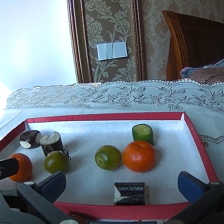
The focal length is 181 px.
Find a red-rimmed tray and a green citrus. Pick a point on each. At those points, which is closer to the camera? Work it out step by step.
Red-rimmed tray: at (103, 116), depth ≈ 31.7 cm
Green citrus: at (107, 157), depth ≈ 22.2 cm
Compare the depths: 22.2 < 31.7
Closer: green citrus
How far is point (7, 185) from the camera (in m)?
0.212
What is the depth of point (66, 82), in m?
0.878
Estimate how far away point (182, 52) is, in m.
1.036
